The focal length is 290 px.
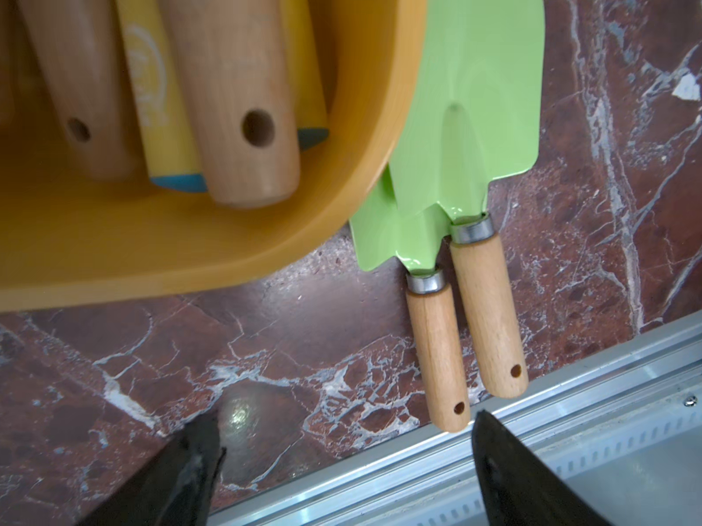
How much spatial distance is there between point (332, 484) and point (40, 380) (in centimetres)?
19.4

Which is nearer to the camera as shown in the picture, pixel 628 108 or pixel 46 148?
pixel 46 148

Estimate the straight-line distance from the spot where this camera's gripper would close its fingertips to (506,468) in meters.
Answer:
0.046

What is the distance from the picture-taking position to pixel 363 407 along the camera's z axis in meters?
0.196

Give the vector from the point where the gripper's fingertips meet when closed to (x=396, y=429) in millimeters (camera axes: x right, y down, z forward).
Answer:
(34, 61, 115)

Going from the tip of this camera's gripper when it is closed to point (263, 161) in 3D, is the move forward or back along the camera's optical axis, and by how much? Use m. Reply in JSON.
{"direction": "back", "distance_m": 0.033}

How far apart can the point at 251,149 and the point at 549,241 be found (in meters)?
0.164

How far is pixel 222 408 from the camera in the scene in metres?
0.176

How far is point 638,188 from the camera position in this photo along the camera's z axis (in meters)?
0.158

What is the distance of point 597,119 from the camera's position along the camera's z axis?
0.138m

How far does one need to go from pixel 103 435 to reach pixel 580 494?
1.288 feet

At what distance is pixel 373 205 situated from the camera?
11.8 cm

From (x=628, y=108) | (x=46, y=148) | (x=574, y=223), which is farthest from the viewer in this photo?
(x=574, y=223)

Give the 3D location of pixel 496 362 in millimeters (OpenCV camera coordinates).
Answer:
(69, 45, 144)

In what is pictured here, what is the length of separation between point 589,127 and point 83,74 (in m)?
0.192

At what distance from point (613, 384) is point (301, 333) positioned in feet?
0.789

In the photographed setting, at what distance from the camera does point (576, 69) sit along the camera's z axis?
0.127 meters

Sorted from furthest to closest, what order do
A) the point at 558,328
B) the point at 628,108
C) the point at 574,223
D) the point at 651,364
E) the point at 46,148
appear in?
1. the point at 651,364
2. the point at 558,328
3. the point at 574,223
4. the point at 628,108
5. the point at 46,148

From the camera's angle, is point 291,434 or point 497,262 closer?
point 497,262

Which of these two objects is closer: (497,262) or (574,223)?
(497,262)

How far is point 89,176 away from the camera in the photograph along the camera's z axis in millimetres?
90

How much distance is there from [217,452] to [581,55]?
201 mm

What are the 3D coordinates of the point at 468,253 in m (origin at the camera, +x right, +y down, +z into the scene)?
(0.051, -0.004, 0.130)

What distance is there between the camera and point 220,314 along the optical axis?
0.488 ft

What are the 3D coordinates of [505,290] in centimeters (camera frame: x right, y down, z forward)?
(6.9, 1.2, 13.4)

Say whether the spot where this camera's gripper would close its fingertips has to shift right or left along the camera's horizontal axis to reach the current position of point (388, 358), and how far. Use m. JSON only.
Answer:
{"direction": "right", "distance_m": 0.025}

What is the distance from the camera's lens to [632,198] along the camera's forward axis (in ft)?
0.525
